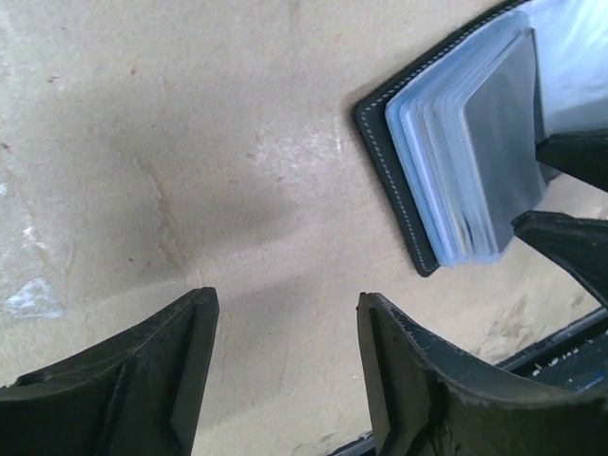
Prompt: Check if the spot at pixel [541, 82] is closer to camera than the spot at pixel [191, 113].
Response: Nope.

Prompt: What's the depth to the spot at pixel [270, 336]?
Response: Roughly 7.7 inches.

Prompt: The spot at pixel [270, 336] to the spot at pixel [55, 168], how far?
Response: Roughly 4.6 inches.

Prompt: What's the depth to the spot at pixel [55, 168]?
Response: Roughly 5.0 inches.

